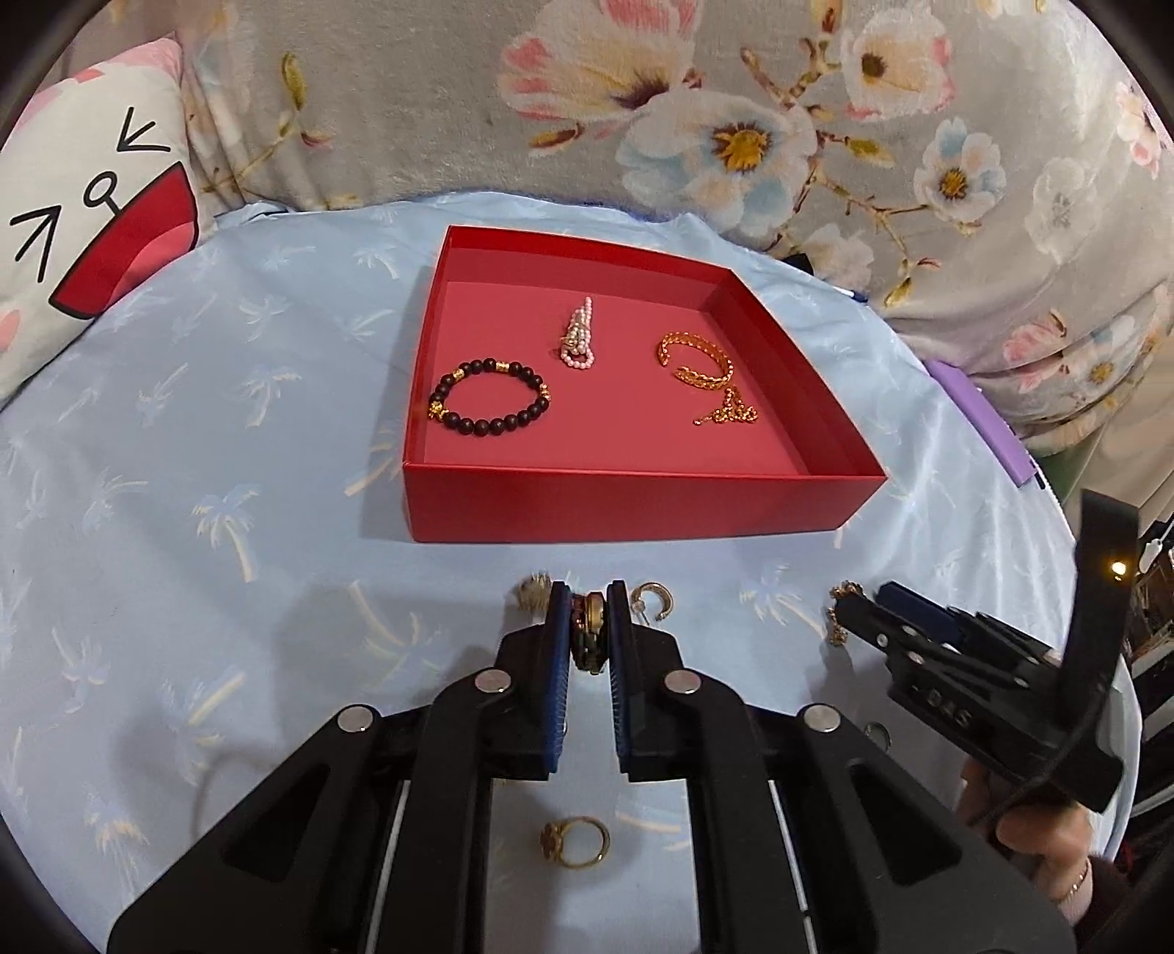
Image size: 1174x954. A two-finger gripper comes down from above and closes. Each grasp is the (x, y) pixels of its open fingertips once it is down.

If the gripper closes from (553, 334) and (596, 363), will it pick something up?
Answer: No

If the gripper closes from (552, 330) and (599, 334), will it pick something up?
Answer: Yes

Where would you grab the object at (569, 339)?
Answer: [[545, 335], [604, 342]]

